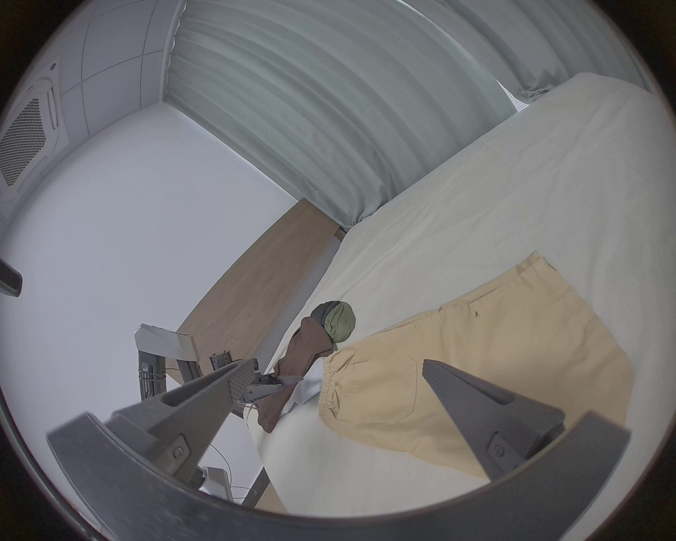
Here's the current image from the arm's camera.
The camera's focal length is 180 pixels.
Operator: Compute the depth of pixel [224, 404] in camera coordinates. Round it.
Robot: 6 cm from the camera.
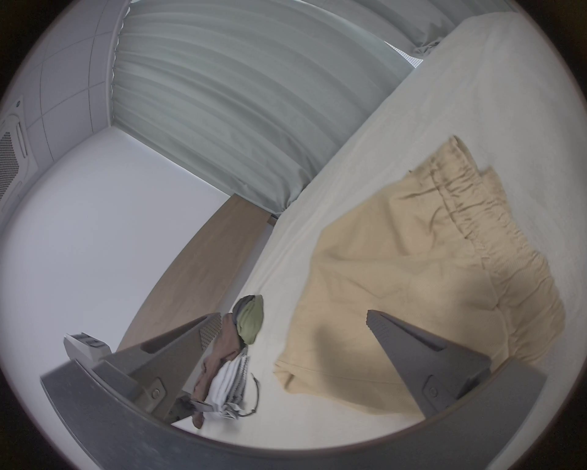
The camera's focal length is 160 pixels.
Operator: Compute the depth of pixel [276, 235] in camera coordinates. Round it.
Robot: 96 cm from the camera.
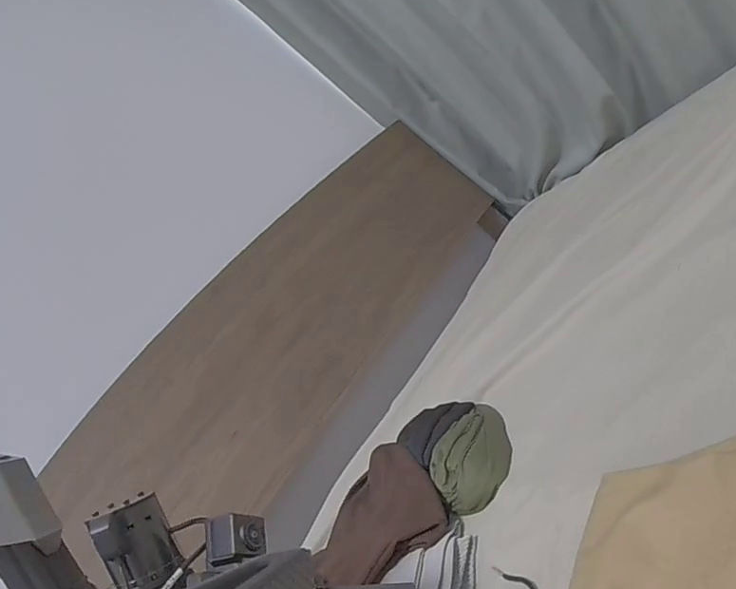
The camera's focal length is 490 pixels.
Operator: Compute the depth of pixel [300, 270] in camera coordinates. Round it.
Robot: 123 cm from the camera.
